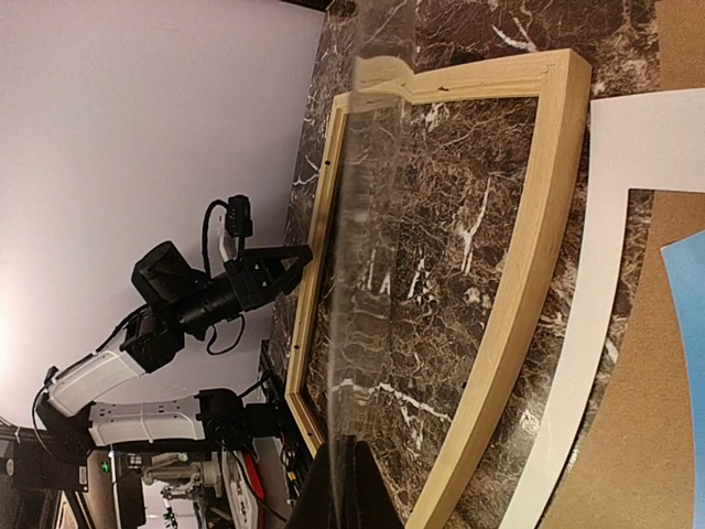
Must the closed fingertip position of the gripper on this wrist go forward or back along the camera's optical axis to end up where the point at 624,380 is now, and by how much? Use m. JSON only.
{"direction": "forward", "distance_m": 0.050}

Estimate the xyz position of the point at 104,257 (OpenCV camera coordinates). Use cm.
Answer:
(-45.6, -1.5, 62.4)

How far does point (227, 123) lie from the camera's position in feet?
2.11

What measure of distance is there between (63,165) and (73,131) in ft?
0.21

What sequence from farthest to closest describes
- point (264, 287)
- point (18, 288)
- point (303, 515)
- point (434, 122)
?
point (18, 288) → point (264, 287) → point (434, 122) → point (303, 515)

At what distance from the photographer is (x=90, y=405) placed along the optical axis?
50.2cm

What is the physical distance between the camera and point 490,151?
0.795 feet

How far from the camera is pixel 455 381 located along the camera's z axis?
262 mm

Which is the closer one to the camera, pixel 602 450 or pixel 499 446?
pixel 602 450

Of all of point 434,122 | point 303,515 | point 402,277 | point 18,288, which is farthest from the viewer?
point 18,288

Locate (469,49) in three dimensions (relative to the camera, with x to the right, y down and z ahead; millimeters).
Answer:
(102, -174, 258)

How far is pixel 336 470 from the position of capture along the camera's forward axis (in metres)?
0.08

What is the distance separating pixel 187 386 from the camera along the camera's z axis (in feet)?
2.50

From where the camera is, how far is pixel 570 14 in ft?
0.56

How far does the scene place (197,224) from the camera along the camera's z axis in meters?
0.68

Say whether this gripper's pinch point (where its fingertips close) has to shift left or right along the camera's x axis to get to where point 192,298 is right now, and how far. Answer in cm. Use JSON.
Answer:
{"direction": "left", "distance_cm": 18.7}

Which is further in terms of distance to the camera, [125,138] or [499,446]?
[125,138]

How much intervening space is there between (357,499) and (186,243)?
685 millimetres

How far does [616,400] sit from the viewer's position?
14.6 cm

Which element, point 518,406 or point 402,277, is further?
point 402,277

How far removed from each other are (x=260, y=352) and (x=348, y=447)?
761 millimetres

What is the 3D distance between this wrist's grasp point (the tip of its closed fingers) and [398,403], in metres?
0.25

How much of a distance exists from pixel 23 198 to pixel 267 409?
606 mm

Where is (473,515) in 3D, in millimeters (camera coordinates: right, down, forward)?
(94, 181, 221)

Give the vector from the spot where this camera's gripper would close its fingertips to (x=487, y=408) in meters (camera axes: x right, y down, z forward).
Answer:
(0.088, 0.035, 0.114)

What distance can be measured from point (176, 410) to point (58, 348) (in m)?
0.35

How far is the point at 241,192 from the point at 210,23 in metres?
0.34
